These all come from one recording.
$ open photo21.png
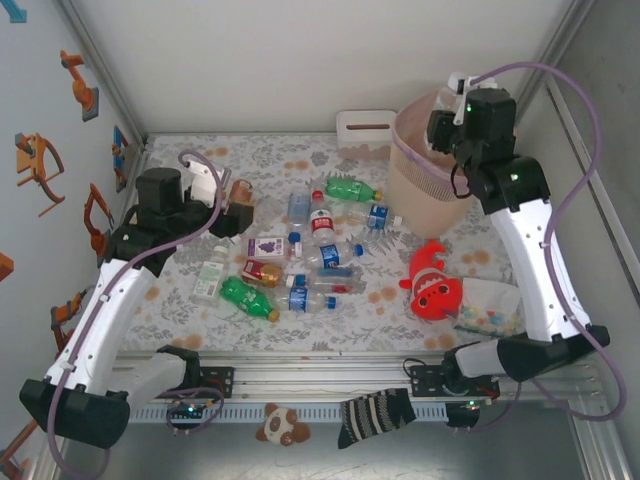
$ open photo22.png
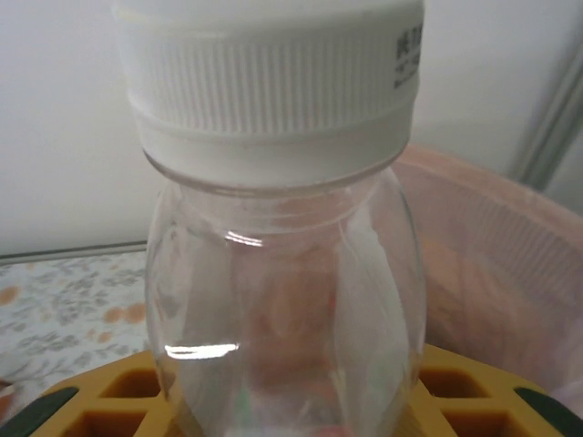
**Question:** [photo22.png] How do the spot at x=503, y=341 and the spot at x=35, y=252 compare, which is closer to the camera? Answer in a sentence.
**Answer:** Of the spot at x=503, y=341 and the spot at x=35, y=252, the one in front from the camera's view is the spot at x=503, y=341.

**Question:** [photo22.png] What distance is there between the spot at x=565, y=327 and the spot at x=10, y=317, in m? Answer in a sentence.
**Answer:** Taking depth into account, the spot at x=565, y=327 and the spot at x=10, y=317 are 0.781 m apart.

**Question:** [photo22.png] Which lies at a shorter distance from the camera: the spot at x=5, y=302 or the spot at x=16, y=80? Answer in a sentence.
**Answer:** Weighing the spot at x=5, y=302 against the spot at x=16, y=80 for camera distance, the nearer is the spot at x=16, y=80.

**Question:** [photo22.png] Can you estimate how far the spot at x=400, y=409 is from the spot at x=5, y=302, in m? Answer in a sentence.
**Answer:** The spot at x=400, y=409 lies at a distance from the spot at x=5, y=302 of about 0.786 m.

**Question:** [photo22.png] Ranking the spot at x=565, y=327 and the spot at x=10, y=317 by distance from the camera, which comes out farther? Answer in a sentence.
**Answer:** Out of the spot at x=565, y=327 and the spot at x=10, y=317, the one further from the camera is the spot at x=10, y=317.

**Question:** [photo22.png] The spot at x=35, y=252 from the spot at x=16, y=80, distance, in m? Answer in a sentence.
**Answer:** The straight-line distance between the spot at x=35, y=252 and the spot at x=16, y=80 is 0.414 m.

